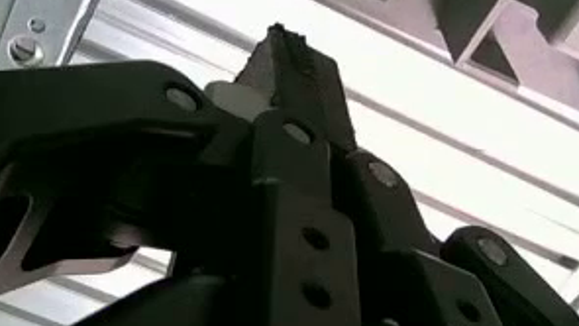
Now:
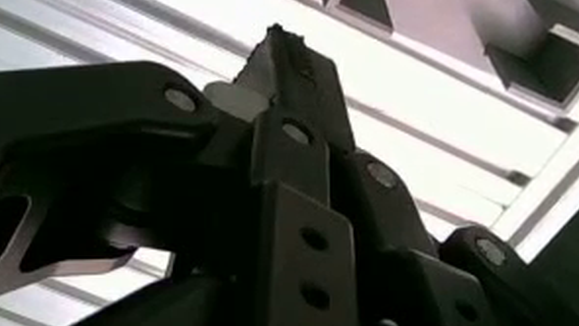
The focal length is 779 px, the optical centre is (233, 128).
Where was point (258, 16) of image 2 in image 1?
[381, 70]
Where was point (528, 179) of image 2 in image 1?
out of view
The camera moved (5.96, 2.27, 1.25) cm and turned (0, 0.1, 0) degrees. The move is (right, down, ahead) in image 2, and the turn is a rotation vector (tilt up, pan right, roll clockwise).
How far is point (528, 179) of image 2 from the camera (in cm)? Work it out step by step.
Match in image 1: out of view, so can't triangulate
Depth by eye: about 43.4 cm
